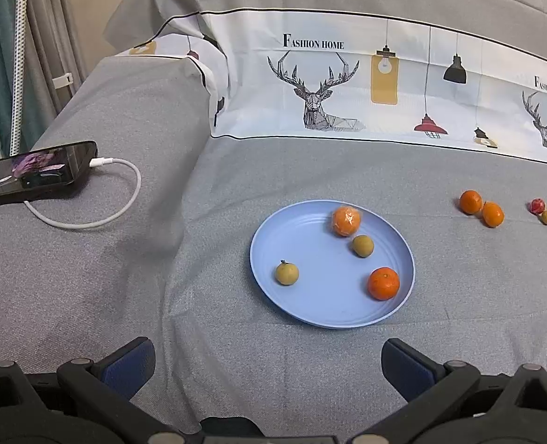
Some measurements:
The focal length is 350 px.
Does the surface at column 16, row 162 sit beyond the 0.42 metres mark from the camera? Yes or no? No.
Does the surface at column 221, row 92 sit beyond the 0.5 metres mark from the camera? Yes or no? Yes.
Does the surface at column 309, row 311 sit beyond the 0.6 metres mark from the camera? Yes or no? No.
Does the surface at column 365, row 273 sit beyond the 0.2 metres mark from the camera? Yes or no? Yes.
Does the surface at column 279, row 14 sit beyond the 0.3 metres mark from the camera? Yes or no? Yes.
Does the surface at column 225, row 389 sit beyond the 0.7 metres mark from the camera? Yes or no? No.
